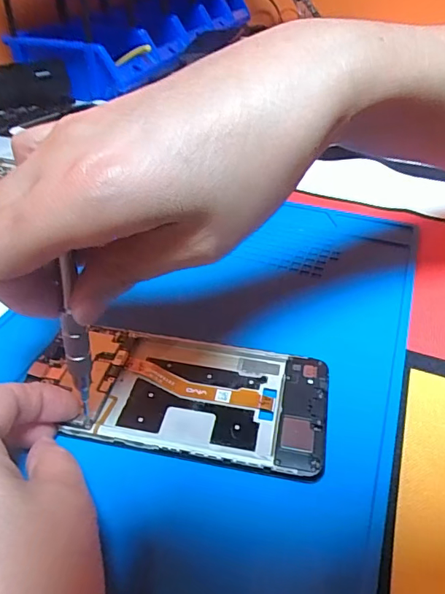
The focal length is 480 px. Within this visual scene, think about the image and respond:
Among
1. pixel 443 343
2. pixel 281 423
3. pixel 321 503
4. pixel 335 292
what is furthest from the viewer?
pixel 335 292

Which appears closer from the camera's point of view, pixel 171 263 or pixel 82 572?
pixel 82 572

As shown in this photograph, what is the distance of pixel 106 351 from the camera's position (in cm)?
25.9

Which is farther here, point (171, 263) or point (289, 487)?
point (289, 487)

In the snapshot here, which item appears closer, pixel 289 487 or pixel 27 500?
pixel 27 500

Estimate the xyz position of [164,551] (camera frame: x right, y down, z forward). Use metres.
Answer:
(-0.022, 0.097, 0.181)

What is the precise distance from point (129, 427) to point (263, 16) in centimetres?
105.0

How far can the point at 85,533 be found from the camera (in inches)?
5.77

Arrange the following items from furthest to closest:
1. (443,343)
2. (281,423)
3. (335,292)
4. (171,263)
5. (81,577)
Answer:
(335,292) → (443,343) → (281,423) → (171,263) → (81,577)

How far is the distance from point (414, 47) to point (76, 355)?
179mm

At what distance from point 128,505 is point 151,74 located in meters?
0.596

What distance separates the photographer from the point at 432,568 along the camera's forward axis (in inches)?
7.08

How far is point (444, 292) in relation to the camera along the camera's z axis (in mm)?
316

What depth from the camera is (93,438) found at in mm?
220

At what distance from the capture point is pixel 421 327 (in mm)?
288

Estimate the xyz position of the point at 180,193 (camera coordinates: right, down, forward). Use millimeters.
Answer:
(-13, -32, 146)

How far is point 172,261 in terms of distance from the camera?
0.557 feet

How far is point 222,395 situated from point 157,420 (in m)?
0.035

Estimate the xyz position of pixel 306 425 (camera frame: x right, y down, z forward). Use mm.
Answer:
(39, 60, 221)

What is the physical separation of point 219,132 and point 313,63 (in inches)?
1.63

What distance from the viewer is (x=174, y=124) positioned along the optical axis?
0.146 metres

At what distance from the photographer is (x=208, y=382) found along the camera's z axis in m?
0.247

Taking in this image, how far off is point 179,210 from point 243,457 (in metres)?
0.117
